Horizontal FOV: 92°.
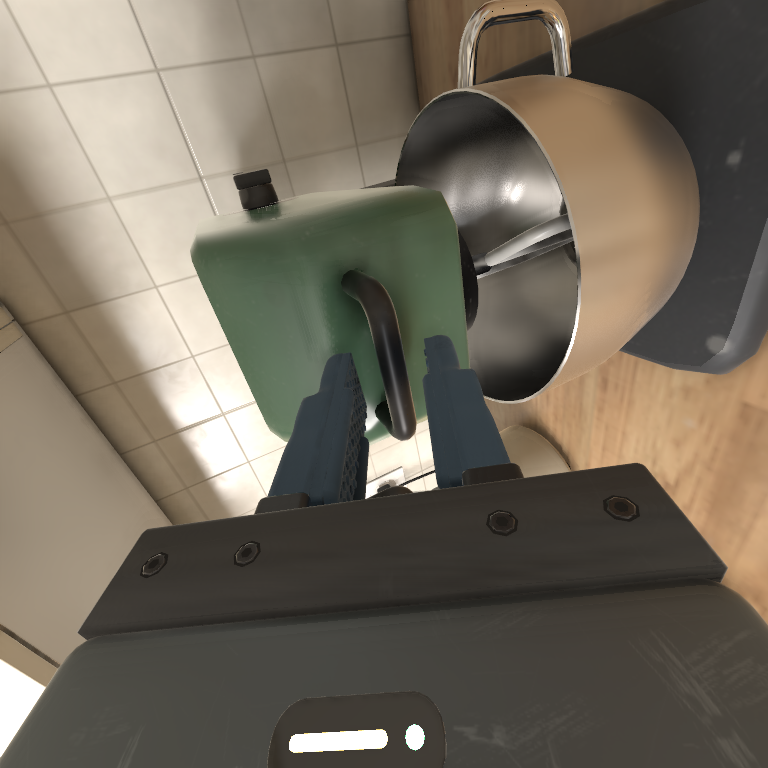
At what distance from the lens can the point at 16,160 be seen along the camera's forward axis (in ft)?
1.300

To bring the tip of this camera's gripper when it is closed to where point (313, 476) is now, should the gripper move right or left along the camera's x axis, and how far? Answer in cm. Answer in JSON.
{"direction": "left", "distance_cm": 2.2}

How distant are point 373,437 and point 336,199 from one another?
133 mm

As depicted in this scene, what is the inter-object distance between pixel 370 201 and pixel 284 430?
0.131 m

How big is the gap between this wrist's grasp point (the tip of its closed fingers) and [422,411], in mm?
57

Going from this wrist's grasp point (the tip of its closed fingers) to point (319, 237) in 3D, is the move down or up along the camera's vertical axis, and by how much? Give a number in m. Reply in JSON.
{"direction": "up", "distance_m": 0.055}

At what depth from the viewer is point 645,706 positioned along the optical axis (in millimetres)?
37

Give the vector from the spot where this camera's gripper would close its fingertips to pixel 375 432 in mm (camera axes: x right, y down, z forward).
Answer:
(-9, 30, 43)

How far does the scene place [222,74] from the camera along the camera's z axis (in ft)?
1.427

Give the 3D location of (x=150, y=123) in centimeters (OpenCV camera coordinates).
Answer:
(-27.1, -30.3, 42.7)

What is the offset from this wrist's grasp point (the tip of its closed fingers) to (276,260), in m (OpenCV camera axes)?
(-0.048, -0.046, -0.004)

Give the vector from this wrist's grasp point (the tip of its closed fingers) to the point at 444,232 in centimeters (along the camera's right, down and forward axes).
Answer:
(2.3, -6.4, 1.2)

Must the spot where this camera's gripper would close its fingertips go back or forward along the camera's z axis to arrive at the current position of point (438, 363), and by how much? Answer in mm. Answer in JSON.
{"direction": "back", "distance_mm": 29}

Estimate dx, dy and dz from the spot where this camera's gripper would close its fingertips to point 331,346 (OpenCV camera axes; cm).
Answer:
(-2.8, -1.3, 1.2)

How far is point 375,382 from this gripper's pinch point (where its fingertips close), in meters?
0.031

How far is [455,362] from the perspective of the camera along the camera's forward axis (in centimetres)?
12.4

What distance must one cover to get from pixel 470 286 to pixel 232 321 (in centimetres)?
13.1

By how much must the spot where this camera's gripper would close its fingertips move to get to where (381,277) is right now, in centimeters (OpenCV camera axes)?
(-0.5, -4.3, 0.8)

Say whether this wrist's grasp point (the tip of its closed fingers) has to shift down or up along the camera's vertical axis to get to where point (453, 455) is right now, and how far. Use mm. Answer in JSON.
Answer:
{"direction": "down", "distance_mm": 21}

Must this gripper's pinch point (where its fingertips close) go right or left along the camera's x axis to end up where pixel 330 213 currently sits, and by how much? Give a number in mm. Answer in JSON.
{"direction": "left", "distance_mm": 28}
